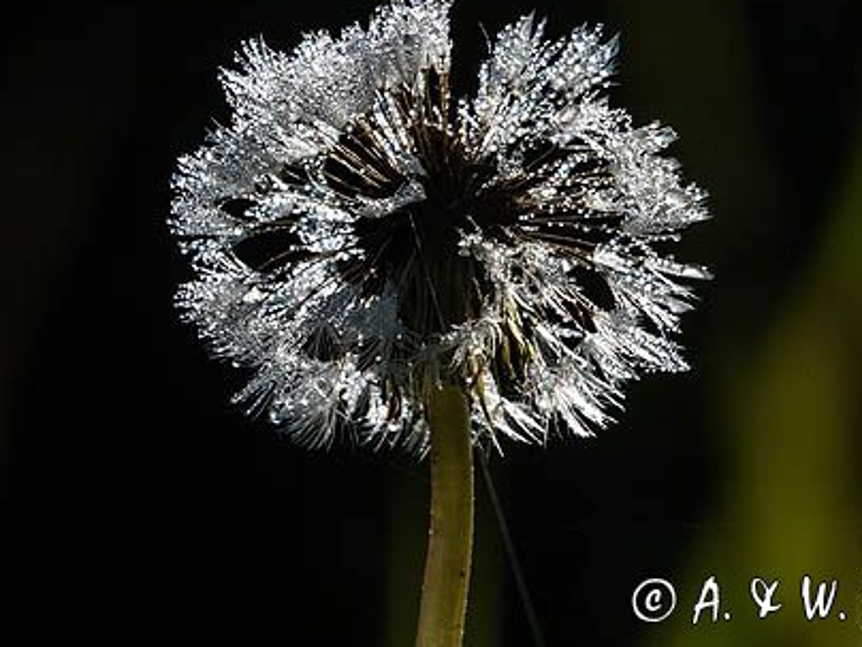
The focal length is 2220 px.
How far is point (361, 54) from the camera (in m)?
0.158
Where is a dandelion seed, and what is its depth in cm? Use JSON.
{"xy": [432, 231], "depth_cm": 15.8}
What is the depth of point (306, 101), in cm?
15.8
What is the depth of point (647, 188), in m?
0.162
